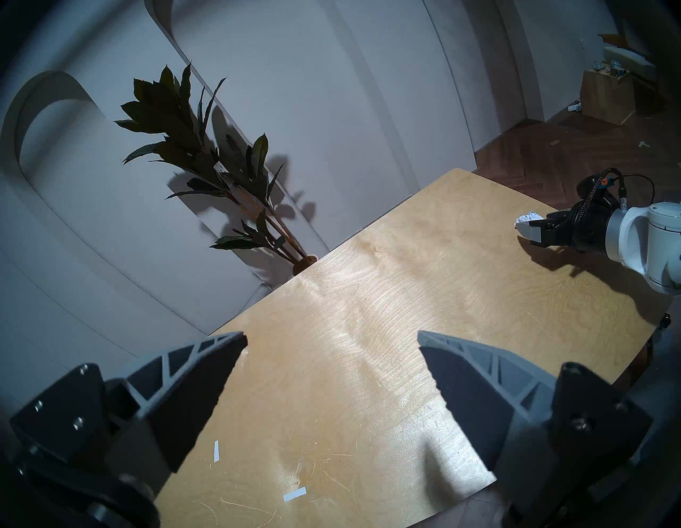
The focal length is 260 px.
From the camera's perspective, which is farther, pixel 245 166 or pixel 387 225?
pixel 245 166

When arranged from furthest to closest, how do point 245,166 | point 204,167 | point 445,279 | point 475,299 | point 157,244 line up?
point 157,244
point 245,166
point 204,167
point 445,279
point 475,299

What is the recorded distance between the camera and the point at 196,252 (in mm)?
1753

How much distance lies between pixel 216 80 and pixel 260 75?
25.0cm

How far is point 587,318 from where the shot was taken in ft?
1.003

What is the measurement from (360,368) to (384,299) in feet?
0.479

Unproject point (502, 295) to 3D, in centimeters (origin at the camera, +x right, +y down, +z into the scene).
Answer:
(28.0, 5.5, 40.4)

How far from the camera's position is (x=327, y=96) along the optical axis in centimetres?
149.9

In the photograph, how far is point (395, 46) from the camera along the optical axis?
128.5 cm

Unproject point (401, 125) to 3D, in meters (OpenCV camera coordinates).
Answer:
(0.420, -0.842, 1.533)

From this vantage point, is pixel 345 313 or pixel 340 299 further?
pixel 340 299

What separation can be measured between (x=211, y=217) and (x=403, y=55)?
1.459 m

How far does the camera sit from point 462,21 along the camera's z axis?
4.661 ft

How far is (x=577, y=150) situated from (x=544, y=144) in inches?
10.00

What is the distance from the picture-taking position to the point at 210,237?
1.730m

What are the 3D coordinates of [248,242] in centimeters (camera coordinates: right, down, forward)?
(-46.5, -10.5, 139.6)

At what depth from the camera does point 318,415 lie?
43.1cm

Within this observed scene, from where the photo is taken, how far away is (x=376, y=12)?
1161 mm

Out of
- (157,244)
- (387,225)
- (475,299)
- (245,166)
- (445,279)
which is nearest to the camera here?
(475,299)

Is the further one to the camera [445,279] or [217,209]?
[217,209]

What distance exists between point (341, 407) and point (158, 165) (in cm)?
149.3

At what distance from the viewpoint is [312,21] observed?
125.1 cm

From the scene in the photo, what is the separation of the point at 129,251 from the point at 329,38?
1.849 m
